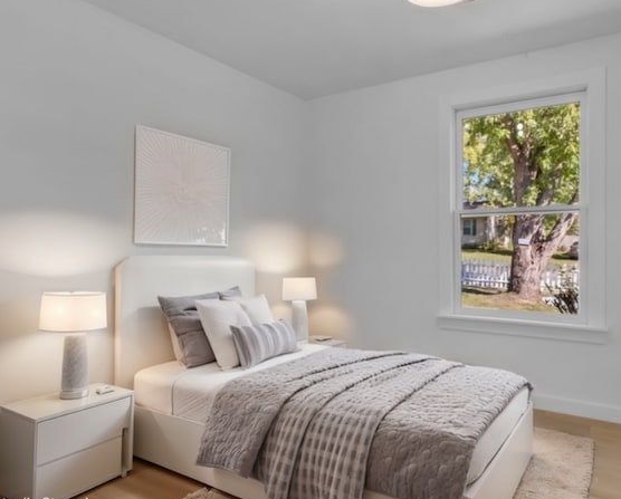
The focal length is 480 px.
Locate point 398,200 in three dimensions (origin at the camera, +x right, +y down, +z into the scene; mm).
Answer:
(783, -439, 4228)

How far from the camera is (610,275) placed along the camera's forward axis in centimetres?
331

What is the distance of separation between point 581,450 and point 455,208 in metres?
1.98

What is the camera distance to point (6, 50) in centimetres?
254

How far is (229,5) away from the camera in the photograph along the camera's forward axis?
2.93 metres

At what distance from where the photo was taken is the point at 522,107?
12.2ft

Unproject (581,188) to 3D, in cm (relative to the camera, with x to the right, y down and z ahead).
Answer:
(201, -46, 349)

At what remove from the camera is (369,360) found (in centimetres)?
296

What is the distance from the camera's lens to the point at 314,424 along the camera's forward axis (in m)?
2.09

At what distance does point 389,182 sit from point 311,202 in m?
0.89

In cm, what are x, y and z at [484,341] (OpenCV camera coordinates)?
(140, 74, 382)

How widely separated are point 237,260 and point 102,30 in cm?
184

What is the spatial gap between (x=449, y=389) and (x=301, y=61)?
108 inches

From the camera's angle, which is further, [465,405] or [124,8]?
[124,8]

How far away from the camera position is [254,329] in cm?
296

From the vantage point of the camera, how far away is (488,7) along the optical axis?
2.91 meters

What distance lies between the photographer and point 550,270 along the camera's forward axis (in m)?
3.64

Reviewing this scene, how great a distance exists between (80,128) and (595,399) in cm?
388

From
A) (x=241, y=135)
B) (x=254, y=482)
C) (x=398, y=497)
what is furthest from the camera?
(x=241, y=135)

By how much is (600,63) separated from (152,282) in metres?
3.46

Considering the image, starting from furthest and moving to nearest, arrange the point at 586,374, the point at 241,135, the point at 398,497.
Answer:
1. the point at 241,135
2. the point at 586,374
3. the point at 398,497

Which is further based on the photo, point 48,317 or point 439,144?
point 439,144

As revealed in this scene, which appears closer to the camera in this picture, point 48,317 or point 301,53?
point 48,317
